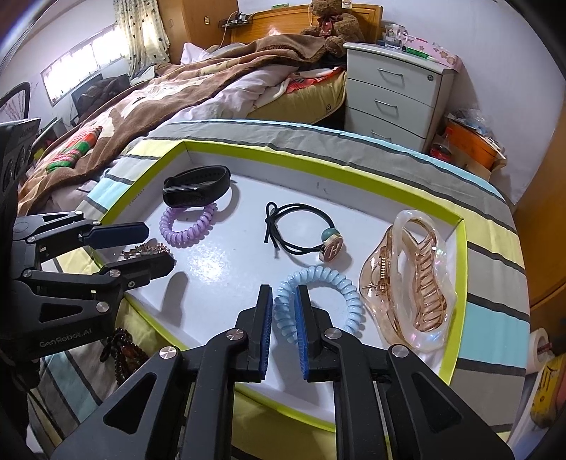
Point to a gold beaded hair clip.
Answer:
[145,251]

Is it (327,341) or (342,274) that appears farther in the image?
(342,274)

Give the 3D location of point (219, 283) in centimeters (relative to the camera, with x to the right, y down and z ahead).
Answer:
(-4.3, 3.1, 14.3)

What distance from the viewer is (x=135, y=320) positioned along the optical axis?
0.130 m

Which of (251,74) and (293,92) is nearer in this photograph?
(251,74)

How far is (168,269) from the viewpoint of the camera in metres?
0.139

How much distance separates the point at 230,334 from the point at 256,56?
40.58 inches

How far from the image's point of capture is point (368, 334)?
4.51 inches

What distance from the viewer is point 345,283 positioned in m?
0.131

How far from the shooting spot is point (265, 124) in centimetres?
27.0

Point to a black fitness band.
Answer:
(198, 187)

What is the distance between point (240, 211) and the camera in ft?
0.582

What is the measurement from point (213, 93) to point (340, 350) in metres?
0.728

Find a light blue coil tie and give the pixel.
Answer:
[318,300]

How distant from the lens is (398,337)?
92 mm

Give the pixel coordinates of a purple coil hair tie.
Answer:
[188,226]

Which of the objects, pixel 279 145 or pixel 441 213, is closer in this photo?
pixel 441 213

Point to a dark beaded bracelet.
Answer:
(120, 350)

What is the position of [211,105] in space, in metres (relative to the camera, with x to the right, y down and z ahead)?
(-0.190, -0.356, 0.491)

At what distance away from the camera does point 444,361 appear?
0.253 ft

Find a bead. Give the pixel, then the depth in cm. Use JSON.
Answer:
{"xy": [304, 233], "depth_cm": 16.0}

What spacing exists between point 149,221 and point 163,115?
50.9 centimetres
